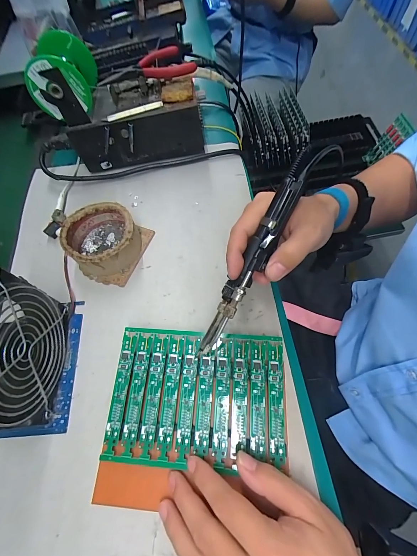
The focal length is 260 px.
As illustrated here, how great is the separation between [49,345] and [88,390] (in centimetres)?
6.2

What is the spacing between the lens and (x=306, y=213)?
24.3 centimetres

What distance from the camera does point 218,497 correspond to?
0.194m

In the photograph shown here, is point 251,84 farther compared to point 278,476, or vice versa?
point 251,84

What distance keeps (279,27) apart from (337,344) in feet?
2.708

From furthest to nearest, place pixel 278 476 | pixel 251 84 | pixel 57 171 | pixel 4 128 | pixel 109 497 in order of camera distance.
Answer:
pixel 251 84, pixel 4 128, pixel 57 171, pixel 109 497, pixel 278 476

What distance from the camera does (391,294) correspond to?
32.6 cm

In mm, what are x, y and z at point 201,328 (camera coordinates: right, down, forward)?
(-8, 57, 291)

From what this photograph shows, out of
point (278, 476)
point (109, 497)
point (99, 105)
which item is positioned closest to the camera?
point (278, 476)

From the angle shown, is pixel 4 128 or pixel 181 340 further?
pixel 4 128

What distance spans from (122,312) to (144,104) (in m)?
0.271

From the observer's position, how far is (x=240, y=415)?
243mm

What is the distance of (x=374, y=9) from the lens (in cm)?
186.3

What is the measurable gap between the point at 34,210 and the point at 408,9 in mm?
2583

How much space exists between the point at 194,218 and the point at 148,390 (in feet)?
0.716

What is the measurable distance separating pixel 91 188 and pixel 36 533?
39.0 centimetres

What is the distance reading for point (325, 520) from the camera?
0.623 ft

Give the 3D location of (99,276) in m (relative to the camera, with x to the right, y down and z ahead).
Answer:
(-0.136, -0.002, 0.324)

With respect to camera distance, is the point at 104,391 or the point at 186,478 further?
the point at 104,391

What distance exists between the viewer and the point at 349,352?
1.250 feet

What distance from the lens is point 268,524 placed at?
0.596ft

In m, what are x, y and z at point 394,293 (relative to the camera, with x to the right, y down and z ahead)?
(0.231, 0.019, 0.324)

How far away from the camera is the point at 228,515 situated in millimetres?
187
